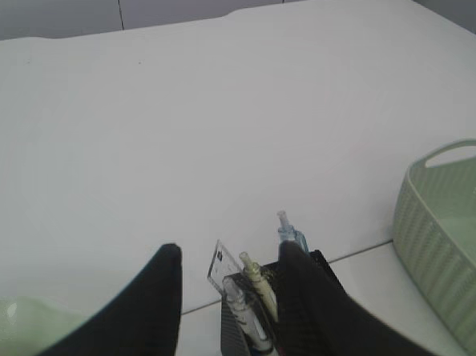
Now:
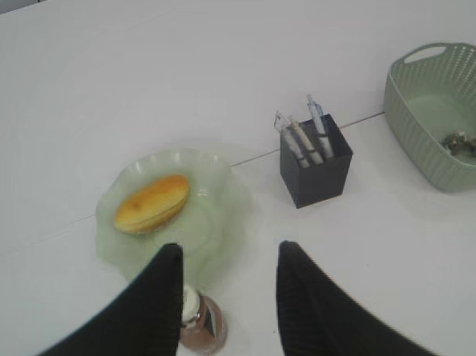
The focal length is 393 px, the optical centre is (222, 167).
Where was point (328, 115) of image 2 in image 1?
[317, 252]
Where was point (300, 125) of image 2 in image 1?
[262, 271]
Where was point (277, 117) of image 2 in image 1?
[217, 254]
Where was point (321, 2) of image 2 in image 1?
[285, 84]
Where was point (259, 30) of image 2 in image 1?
[201, 109]
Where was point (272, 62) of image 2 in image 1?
[216, 152]
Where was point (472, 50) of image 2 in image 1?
out of view
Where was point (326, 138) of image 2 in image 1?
hidden
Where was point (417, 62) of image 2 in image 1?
[443, 167]
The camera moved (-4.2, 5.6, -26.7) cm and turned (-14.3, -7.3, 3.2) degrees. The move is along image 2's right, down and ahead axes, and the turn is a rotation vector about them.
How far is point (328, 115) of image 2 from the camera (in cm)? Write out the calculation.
Same point in image 1: (317, 252)
Lens distortion: small
With the camera's turn undone = (317, 252) rotated by (14.3, 7.3, -3.2) degrees = (372, 147)
Parallax in x = 372 - 328 = 44 px
Pixels from centre = 372 - 222 = 150 px
Depth = (focal length * move right - pixels from centre * move ahead) / parallax = (393 * (-4.2) - 150 * (-26.7)) / 44 = (-1650.6 - (-4005)) / 44 = 2354.4 / 44 = 53.5 cm
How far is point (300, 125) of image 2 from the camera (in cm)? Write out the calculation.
Same point in image 1: (262, 271)
Lens distortion: small
With the camera's turn undone = (262, 271) rotated by (14.3, 7.3, -3.2) degrees = (315, 168)
Parallax in y = 168 - 125 = 43 px
Pixels from centre = 168 - 167 = 1 px
Depth = (focal length * move down - pixels from centre * move ahead) / parallax = (393 * 5.6 - 1 * (-26.7)) / 43 = (2200.8 - (-26.7)) / 43 = 2227.5 / 43 = 51.8 cm
